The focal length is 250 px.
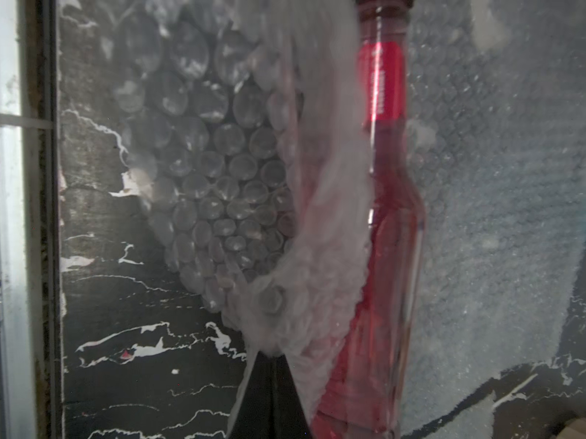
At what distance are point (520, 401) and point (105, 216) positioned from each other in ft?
1.459

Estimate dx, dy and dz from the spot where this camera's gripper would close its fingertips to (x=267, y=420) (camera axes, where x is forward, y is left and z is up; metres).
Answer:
(-0.032, -0.001, 0.003)

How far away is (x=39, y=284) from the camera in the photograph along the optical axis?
10.2 centimetres

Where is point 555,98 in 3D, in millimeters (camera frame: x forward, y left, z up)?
(203, -196, 84)

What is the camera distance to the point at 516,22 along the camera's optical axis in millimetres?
171

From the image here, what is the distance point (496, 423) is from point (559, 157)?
269mm

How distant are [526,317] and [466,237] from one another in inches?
5.52

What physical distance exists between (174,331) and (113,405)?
0.165 ft

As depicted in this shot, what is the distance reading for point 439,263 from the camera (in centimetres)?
19.6

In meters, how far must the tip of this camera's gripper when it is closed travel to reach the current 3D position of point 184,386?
0.083

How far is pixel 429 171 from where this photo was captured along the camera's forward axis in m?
0.172

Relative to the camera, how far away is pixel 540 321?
0.901 feet

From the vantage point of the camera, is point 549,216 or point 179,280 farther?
point 549,216

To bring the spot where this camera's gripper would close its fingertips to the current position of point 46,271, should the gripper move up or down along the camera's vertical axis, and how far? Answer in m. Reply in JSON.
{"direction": "up", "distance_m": 0.030}

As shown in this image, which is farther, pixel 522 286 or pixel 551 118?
pixel 522 286

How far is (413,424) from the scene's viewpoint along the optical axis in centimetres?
23.3

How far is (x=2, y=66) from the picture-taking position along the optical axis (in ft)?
0.272

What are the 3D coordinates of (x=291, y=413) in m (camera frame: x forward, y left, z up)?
(0.063, 0.001, -0.047)

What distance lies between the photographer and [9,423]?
0.108m

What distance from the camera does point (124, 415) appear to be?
0.130 metres

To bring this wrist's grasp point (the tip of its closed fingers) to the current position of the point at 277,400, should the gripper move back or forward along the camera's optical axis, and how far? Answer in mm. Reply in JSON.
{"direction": "back", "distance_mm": 28}

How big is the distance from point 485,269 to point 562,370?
23.4 centimetres

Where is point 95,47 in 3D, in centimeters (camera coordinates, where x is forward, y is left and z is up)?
(9.3, 7.9, 6.4)

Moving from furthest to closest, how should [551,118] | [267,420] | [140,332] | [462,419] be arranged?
[462,419] > [551,118] > [140,332] > [267,420]

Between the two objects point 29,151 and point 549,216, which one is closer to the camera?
point 29,151

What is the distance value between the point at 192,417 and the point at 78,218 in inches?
5.01

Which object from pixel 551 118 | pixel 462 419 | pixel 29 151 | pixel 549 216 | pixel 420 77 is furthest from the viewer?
pixel 462 419
